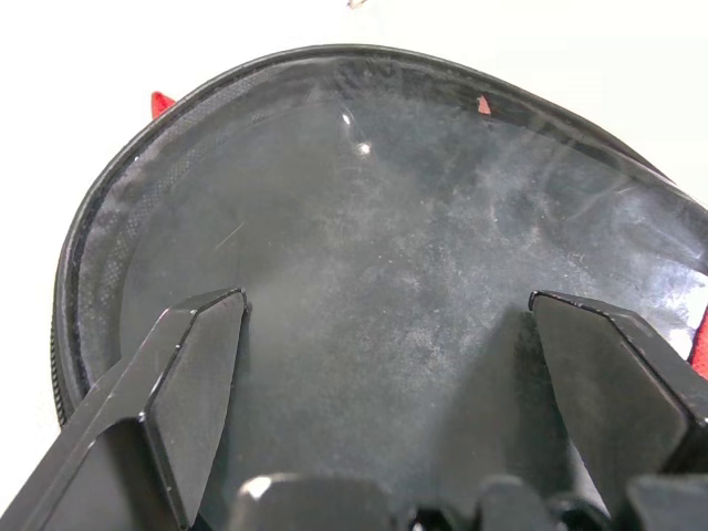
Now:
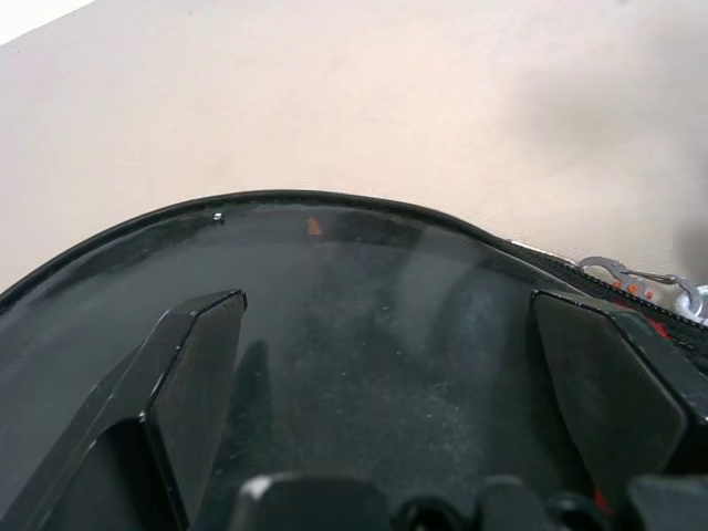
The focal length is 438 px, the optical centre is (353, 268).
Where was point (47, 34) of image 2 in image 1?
out of view
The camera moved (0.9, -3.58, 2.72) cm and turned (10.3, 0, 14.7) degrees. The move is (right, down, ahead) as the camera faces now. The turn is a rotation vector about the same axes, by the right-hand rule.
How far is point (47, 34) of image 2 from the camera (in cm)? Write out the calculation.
In image 1: out of view, so can't triangulate
Depth by eye ~ 36.2 cm
